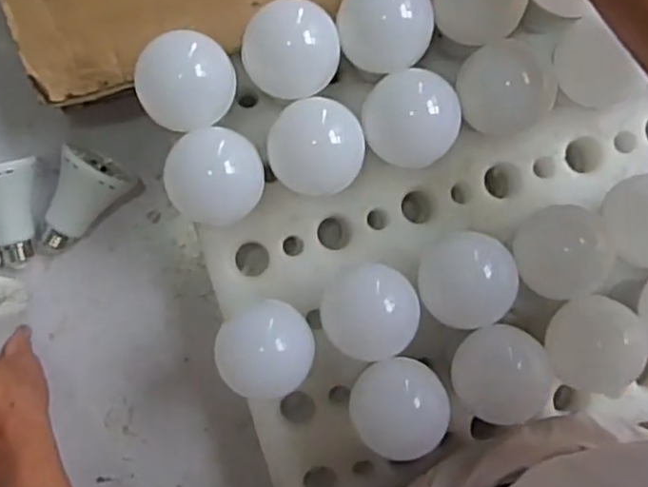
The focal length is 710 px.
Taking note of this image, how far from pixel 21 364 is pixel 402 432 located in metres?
0.280

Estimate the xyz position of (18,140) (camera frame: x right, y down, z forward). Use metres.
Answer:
(-0.258, -0.087, 0.588)

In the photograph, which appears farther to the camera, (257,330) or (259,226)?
(259,226)

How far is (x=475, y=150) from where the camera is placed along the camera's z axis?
560 mm

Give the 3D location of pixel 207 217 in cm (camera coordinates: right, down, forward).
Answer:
(-7.7, -1.7, 46.7)

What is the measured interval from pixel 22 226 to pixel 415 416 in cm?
35.0

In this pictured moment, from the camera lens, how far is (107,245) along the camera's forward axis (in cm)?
60.2

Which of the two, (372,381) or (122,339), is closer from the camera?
(372,381)

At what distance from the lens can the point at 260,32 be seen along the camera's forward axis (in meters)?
0.467

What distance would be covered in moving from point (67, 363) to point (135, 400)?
66 mm

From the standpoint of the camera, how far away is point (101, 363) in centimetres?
59.8

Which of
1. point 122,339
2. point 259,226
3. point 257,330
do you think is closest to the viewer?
point 257,330

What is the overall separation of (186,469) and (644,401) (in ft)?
1.251

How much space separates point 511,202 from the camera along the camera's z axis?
56.8cm

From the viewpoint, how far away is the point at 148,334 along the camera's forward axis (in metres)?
0.602

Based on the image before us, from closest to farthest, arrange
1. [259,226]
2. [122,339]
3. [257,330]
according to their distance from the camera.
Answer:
[257,330] → [259,226] → [122,339]

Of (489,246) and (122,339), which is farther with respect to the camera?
(122,339)

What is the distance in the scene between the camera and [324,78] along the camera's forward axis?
0.482 metres

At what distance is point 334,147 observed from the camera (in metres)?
0.468

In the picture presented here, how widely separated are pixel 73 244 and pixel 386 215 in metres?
0.266

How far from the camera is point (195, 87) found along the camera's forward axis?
18.31 inches

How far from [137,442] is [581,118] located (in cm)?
45.5

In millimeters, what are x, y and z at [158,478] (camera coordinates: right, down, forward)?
(-142, 202, 603)
